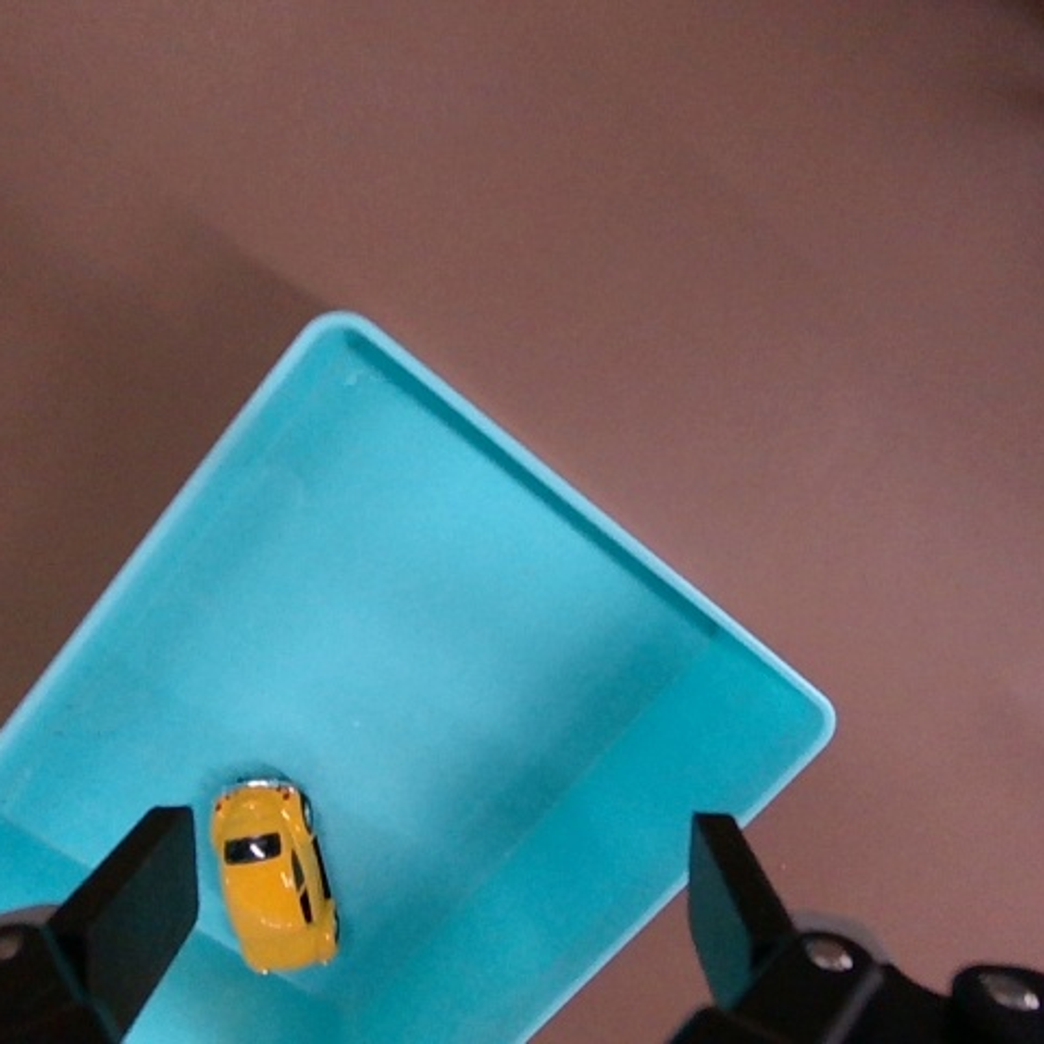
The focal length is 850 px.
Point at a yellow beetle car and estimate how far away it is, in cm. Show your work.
Location: (275, 881)
Opposite edges: (249, 779), (296, 967)
Size in pixels = √((296 - 249)² + (967 - 779)²) = 194 px
Real size ≈ 9.3 cm
Depth = focal length × real size / size in pixels = 850 × 9.3 / 194 = 40.7 cm
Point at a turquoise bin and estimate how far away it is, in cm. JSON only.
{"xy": [377, 607], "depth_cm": 38.8}
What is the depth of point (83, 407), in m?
0.352
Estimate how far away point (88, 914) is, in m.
0.115
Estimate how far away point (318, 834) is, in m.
0.417
